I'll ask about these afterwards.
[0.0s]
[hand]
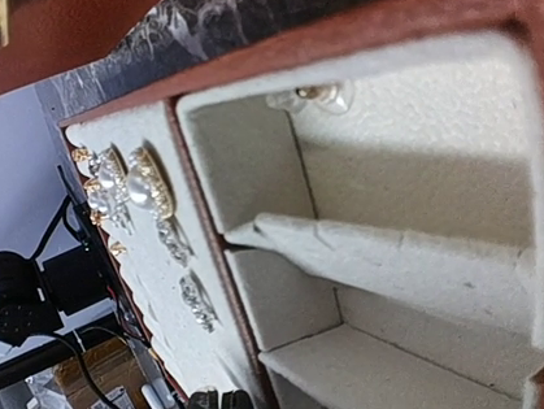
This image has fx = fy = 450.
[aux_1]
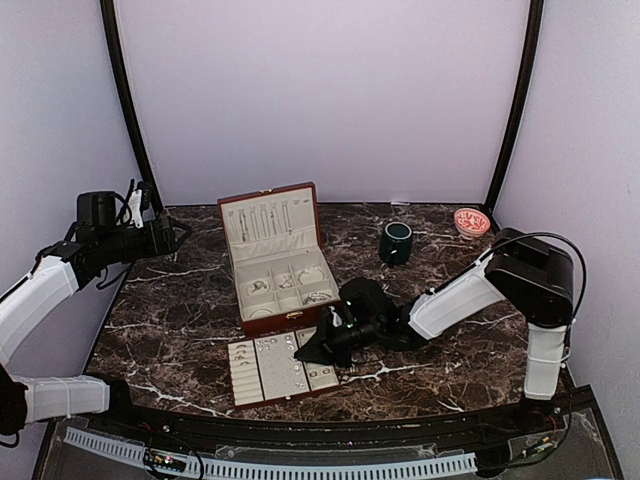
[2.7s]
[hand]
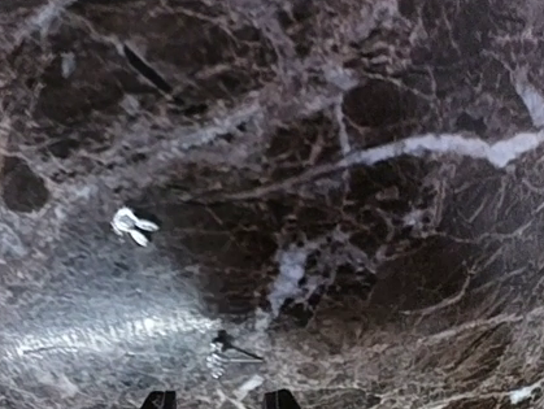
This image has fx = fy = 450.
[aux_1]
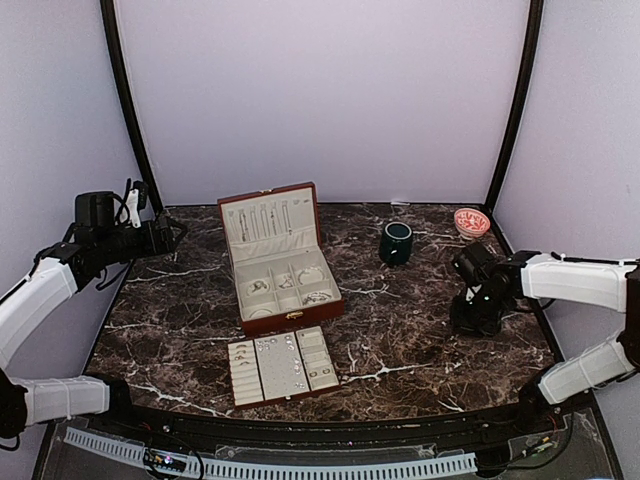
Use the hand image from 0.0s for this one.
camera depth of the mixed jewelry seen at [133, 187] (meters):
0.086
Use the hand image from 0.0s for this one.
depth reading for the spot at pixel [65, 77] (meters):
0.264
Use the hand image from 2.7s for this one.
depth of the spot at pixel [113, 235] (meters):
0.113
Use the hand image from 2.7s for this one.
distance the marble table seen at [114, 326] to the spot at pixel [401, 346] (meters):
0.083
